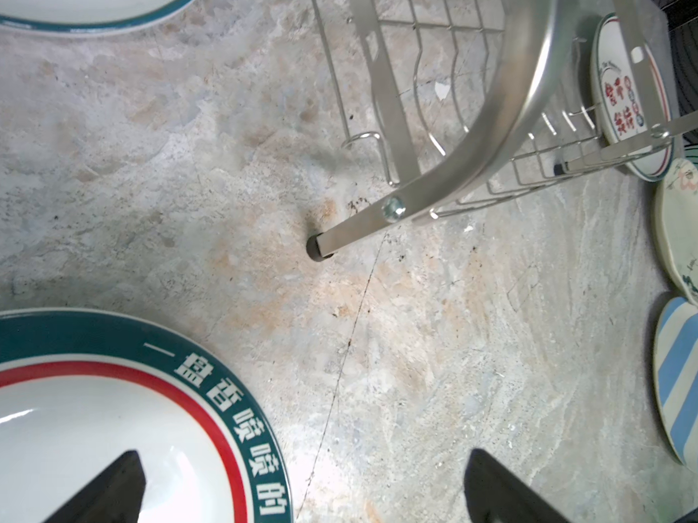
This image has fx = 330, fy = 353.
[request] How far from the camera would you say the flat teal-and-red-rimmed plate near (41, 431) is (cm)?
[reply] Roughly 12.2 cm.
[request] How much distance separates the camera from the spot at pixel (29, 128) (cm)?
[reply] Roughly 13.4 cm.
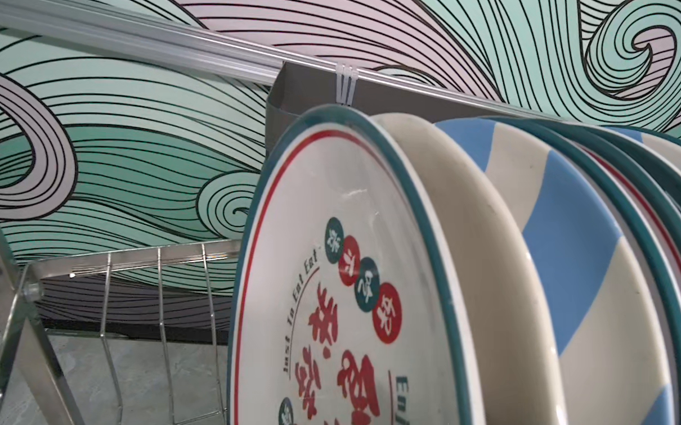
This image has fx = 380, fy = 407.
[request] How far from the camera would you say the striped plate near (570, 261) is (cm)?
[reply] Roughly 10.5 cm.
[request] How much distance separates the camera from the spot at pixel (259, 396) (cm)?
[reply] Roughly 19.3 cm.
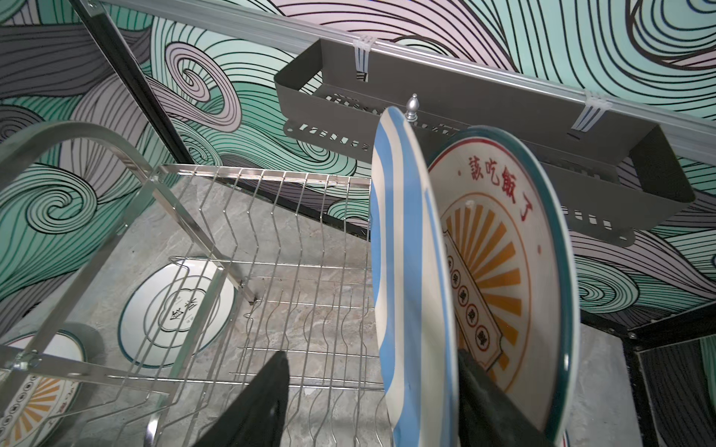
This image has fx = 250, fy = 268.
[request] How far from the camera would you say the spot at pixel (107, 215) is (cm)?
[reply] Roughly 60.1 cm.
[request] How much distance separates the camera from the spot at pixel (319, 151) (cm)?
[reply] Roughly 53.6 cm.
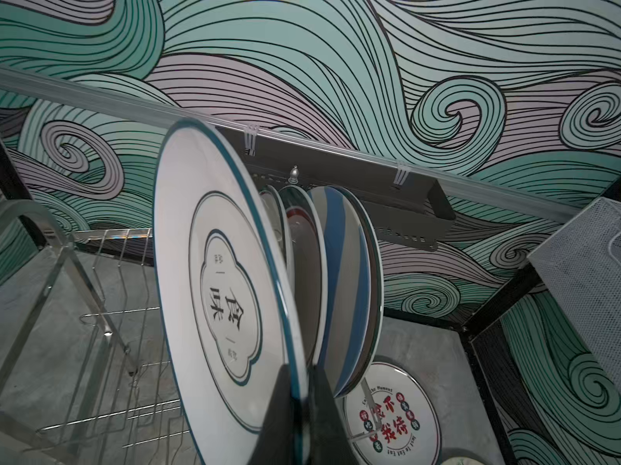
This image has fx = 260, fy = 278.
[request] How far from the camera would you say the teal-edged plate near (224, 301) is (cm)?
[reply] Roughly 15.5 cm.
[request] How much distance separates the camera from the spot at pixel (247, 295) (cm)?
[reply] Roughly 13.2 cm.
